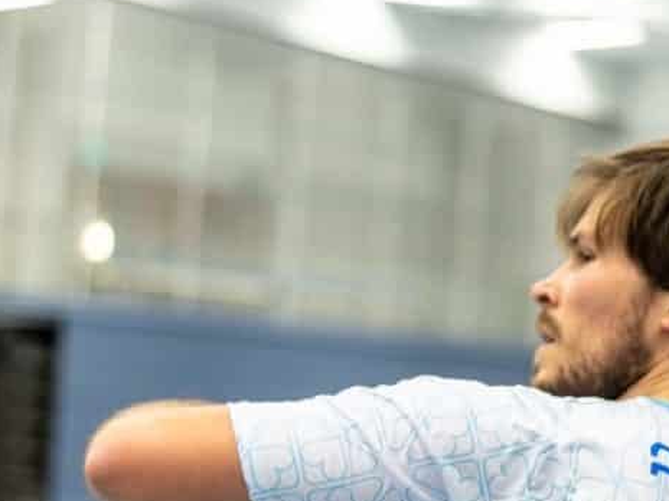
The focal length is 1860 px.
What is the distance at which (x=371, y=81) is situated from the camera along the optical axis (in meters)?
30.4

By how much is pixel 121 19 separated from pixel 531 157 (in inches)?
371

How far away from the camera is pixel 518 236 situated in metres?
33.4

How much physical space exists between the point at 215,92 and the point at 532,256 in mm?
8213

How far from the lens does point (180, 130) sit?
27.6 m

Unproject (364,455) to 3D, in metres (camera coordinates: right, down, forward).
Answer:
(0.03, 0.22, 2.01)

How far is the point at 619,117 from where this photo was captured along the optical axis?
34.3m

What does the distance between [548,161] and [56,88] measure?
10.9 m

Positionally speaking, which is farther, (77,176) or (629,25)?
(629,25)

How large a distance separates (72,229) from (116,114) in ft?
6.01

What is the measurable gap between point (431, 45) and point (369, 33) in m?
1.50

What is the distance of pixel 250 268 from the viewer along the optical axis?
28.4 meters

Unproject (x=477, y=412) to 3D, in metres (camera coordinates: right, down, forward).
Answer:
(0.16, 0.18, 2.05)

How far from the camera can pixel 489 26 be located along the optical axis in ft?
105

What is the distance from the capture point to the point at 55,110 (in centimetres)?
2592

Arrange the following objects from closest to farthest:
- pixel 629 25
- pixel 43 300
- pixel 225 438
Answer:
pixel 225 438 < pixel 43 300 < pixel 629 25

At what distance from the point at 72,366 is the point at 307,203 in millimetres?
5878

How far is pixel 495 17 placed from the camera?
31.7 m

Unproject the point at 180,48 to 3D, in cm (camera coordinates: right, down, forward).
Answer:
(-225, -297, 2750)

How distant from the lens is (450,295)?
32049mm

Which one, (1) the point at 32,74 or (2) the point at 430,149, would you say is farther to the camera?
(2) the point at 430,149

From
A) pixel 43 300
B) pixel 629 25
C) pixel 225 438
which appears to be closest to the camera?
pixel 225 438

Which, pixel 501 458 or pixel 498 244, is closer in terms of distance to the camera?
pixel 501 458
